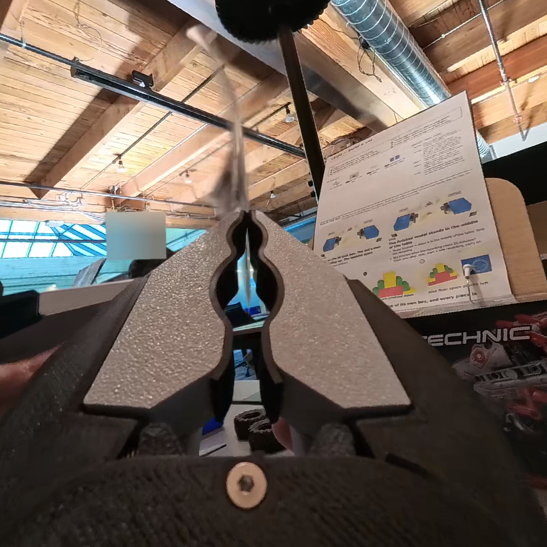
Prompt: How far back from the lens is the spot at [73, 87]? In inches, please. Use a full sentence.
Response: The camera is separated from the spot at [73, 87] by 126.9 in.

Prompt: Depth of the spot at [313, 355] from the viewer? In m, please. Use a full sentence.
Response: The z-distance from the camera to the spot at [313, 355] is 0.076 m.

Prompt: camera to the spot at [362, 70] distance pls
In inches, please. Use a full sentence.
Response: Relative to the camera, the spot at [362, 70] sits at a depth of 124.9 in.

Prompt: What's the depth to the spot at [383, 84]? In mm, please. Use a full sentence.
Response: The spot at [383, 84] appears at a camera distance of 3572 mm.

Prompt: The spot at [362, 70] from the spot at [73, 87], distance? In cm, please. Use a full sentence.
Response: Measured point to point, the spot at [362, 70] and the spot at [73, 87] are 287.1 cm apart.

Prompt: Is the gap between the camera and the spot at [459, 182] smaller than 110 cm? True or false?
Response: True.

